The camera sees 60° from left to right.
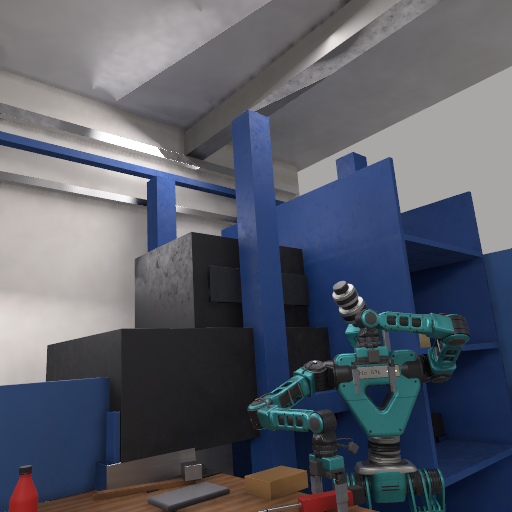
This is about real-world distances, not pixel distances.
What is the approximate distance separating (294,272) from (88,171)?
1.523m

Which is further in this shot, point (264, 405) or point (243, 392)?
point (243, 392)

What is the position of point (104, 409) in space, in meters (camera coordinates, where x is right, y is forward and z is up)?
(-0.552, 1.608, -0.559)

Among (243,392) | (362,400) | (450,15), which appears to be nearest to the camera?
(362,400)

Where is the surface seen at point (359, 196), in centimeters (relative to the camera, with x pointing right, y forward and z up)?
(53.4, 227.8, 30.7)

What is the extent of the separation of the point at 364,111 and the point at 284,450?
2.568 meters

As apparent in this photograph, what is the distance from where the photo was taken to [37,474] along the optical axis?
1.428 meters

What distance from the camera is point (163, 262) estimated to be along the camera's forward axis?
224.5 cm

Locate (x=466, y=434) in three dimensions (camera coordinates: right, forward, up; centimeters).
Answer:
(123.6, 259.2, -104.8)

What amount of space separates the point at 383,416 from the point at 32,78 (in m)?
2.774

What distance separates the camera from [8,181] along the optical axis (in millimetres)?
2501

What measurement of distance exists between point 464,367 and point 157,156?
2462 millimetres

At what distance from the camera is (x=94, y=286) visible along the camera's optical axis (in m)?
2.751

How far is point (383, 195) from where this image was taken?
85.33 inches

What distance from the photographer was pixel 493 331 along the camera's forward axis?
2536 mm

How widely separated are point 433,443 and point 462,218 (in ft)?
4.733

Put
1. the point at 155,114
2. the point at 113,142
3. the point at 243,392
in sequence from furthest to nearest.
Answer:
1. the point at 155,114
2. the point at 113,142
3. the point at 243,392

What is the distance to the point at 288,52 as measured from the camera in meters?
2.617

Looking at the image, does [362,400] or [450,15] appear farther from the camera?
[450,15]

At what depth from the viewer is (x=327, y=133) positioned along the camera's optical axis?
3704 millimetres

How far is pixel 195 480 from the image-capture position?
5.128 feet

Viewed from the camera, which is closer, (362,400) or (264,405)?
(264,405)

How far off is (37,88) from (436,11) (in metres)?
2.422
